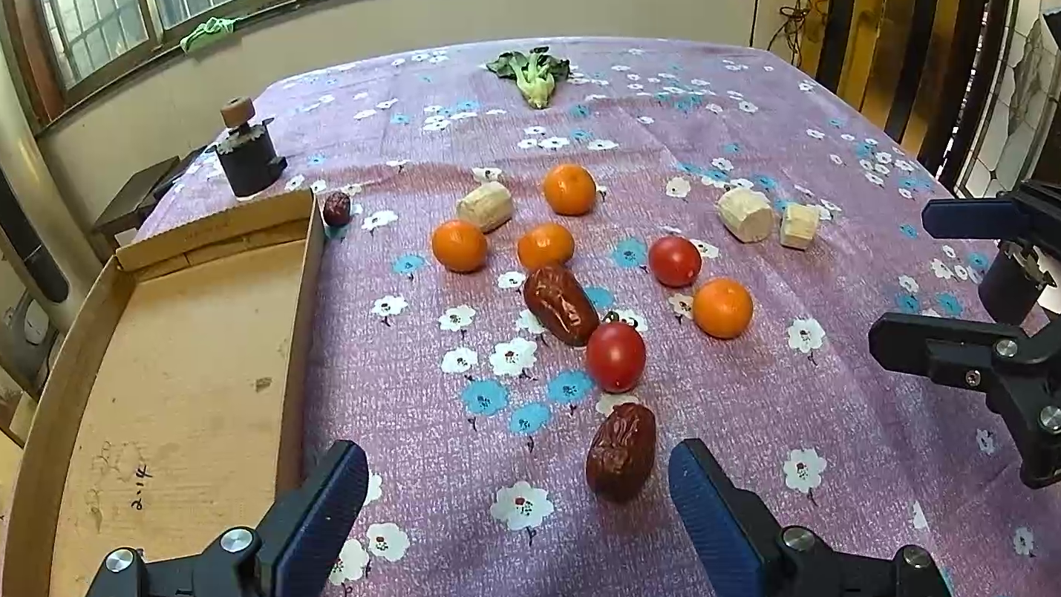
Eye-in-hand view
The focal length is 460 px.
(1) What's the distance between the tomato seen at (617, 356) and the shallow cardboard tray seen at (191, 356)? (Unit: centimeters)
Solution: 25.9 cm
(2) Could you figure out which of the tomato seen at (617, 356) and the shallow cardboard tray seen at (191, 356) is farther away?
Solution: the shallow cardboard tray
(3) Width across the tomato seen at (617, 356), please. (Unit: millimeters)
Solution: 29 mm
